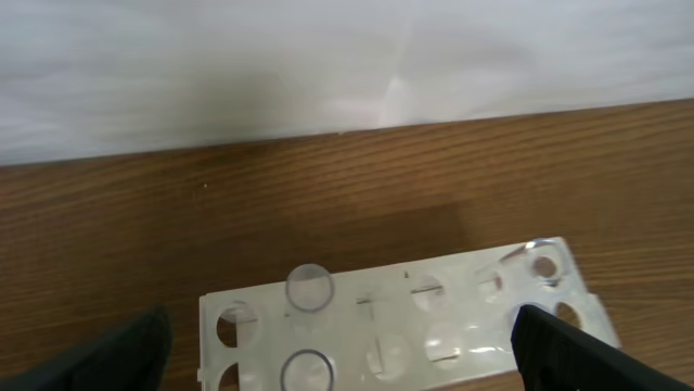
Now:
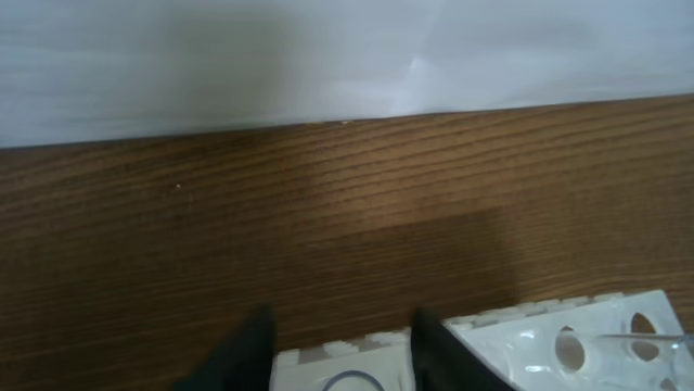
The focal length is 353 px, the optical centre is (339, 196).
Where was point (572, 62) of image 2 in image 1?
[524, 79]
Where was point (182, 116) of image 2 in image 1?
[209, 130]
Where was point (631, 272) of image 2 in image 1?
[586, 250]
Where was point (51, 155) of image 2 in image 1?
[103, 164]
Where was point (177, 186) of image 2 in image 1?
[204, 185]
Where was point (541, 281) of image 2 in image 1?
hidden
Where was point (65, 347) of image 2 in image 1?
[117, 312]
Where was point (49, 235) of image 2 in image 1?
[103, 225]
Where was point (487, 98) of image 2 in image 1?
[458, 110]
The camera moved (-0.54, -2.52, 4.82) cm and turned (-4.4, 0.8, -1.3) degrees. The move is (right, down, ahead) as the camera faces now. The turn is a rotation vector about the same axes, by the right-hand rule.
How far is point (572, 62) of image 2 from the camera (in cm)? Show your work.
Match in image 1: (524, 79)
Lens distortion: small
With the camera's turn undone = (524, 79) rotated by (4.4, -0.8, 1.3) degrees = (526, 53)
Parallax in x = 526 - 572 = -46 px
Pixels from centre = 526 - 339 = 187 px
Depth = (focal length · move right - pixels from centre · move ahead) / parallax = (353 · (-0.54) - 187 · 4.82) / (-46) = (-190.62 - 901.34) / (-46) = -1091.96 / (-46) = 23.7 cm
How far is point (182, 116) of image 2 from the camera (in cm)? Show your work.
Match in image 1: (209, 130)
Lens distortion: small
With the camera's turn undone = (209, 130) rotated by (4.4, -0.8, 1.3) degrees = (203, 98)
Parallax in x = 203 - 182 = 21 px
Pixels from centre = 203 - 339 = -136 px
Depth = (focal length · move right - pixels from centre · move ahead) / parallax = (353 · (-0.54) - (-136) · 4.82) / 21 = (-190.62 - (-655.52)) / 21 = 464.9 / 21 = 22.1 cm
